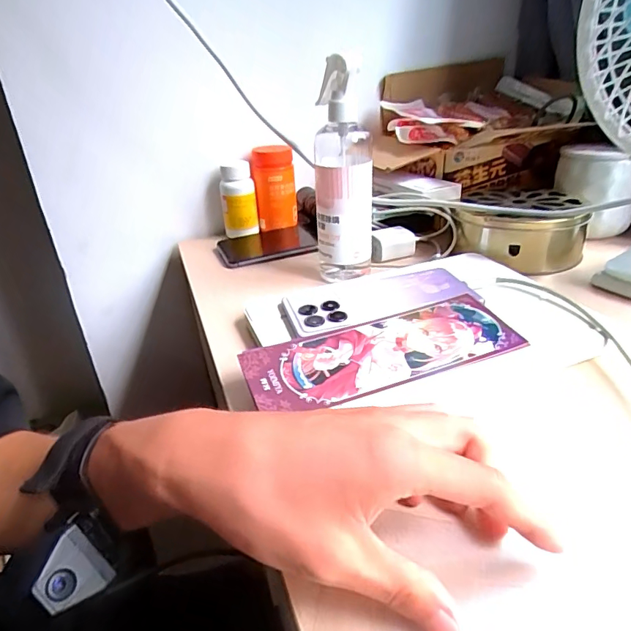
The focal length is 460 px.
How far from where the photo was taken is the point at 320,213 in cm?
44.4

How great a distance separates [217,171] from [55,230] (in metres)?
0.21

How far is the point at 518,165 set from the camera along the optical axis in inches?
21.84

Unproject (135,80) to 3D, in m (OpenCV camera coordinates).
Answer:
(-0.189, -0.247, 0.483)

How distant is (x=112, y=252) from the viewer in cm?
59.4

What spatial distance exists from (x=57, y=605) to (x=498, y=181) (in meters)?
0.57

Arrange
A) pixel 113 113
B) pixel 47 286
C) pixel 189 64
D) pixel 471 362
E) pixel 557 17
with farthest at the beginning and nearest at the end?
pixel 47 286 → pixel 557 17 → pixel 113 113 → pixel 189 64 → pixel 471 362

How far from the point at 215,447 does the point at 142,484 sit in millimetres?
38

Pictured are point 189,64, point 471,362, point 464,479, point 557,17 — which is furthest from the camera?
point 557,17

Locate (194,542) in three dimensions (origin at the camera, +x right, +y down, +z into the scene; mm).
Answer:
(-97, 183, 370)

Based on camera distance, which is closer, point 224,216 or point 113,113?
point 113,113

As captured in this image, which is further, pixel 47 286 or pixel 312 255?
pixel 47 286

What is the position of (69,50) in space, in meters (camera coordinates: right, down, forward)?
(-0.256, -0.277, 0.480)

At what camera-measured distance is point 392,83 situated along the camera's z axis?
0.63m

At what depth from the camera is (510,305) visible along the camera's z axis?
1.290 feet

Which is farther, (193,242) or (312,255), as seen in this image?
(193,242)

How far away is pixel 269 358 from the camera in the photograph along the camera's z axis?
32.0cm

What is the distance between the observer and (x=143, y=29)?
0.44 m

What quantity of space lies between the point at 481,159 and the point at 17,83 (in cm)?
52.1

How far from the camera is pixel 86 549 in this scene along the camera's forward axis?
0.667ft

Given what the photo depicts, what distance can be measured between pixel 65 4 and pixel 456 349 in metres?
0.49

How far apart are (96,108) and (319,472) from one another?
510 millimetres

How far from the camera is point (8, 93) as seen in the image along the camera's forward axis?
0.50 meters
